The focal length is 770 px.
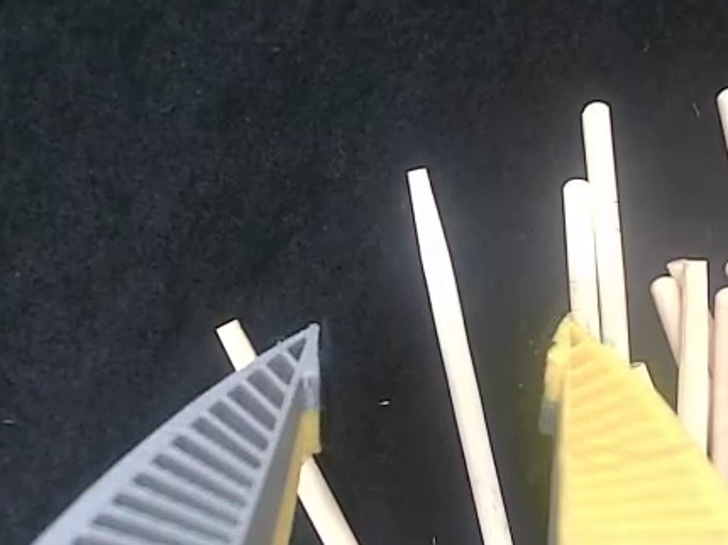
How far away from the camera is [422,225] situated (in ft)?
0.515

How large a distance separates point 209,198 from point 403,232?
0.040 meters

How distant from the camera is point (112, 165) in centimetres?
15.4

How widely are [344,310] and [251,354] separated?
0.067ft

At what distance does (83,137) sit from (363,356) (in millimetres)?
70

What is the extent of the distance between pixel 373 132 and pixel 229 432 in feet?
0.242

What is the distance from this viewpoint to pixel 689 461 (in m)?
0.096

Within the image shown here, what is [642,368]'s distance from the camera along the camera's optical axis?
0.499 feet

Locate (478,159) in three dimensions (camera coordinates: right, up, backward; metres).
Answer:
(0.024, 0.023, -0.157)

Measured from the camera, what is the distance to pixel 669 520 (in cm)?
8.6

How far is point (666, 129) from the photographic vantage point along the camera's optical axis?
0.521ft

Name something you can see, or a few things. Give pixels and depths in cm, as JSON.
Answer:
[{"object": "single stick", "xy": [464, 401], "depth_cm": 15.8}]

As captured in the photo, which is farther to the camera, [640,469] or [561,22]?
[561,22]

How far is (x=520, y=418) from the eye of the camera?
160 mm

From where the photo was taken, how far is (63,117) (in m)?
0.153

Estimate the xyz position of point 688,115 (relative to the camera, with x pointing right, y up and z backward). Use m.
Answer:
(0.069, 0.033, -0.159)

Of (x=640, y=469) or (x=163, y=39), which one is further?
(x=163, y=39)
